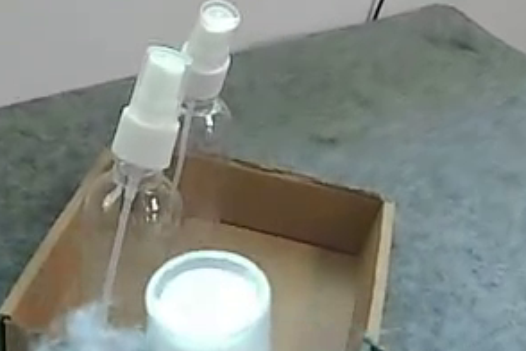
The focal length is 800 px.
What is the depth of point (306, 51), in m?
0.641
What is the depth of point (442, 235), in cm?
47.4
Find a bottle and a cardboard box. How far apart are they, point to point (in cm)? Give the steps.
Bottle: pixel (133, 206), depth ≈ 31.8 cm
Cardboard box: pixel (317, 233), depth ≈ 44.7 cm
Offset in the image plane ≈ 9.3 cm
Depth offset = 44.7 − 31.8 = 12.9 cm
Distance = √(offset in the image plane² + depth offset²) = √(9.3² + 12.9²) = 15.9 cm
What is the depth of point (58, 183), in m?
0.476
